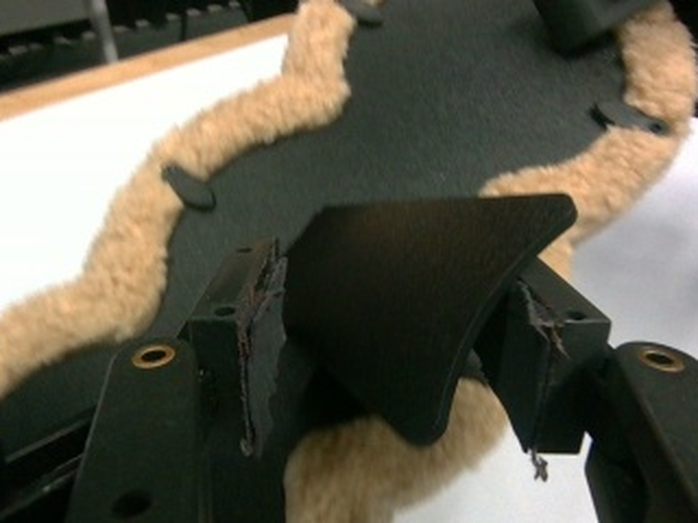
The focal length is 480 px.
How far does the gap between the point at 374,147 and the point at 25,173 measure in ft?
0.773

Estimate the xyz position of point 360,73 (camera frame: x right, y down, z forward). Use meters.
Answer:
(0.004, -0.070, 0.174)

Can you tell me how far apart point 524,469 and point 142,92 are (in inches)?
14.22

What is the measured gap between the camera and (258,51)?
0.444 m

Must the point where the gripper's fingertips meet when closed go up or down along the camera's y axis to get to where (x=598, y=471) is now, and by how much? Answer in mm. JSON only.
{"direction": "down", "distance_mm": 29}

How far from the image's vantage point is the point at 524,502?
0.167m

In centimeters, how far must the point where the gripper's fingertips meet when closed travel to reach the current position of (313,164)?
6.1

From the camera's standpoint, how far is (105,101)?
13.74 inches

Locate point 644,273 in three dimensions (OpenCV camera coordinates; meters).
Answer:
(0.161, 0.007, 0.262)

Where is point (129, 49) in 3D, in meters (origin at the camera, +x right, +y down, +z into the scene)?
(-0.800, -0.775, 1.691)

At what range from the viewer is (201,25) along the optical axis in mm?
1855

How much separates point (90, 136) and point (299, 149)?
0.733 feet

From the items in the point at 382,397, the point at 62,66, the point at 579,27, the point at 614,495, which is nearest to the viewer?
the point at 614,495

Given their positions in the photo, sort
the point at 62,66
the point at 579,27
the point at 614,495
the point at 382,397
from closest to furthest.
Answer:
the point at 614,495 < the point at 382,397 < the point at 579,27 < the point at 62,66

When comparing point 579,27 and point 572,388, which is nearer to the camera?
point 572,388

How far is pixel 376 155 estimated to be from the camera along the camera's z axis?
16.0 centimetres

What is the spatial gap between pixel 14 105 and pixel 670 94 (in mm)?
418

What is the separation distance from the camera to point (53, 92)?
375mm

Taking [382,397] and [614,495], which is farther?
[382,397]

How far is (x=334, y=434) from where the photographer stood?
0.109m

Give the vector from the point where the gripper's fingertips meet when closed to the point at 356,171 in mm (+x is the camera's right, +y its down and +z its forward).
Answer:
(-4, -32, 45)

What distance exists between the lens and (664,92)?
0.147 m

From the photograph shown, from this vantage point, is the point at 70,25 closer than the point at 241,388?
No

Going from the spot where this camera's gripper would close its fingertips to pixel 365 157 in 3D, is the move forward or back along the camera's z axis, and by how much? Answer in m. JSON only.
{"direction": "forward", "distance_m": 0.048}

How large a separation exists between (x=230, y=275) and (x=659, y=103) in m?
0.142

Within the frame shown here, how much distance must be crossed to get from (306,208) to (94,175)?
0.195 metres

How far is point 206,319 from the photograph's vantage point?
0.073 metres
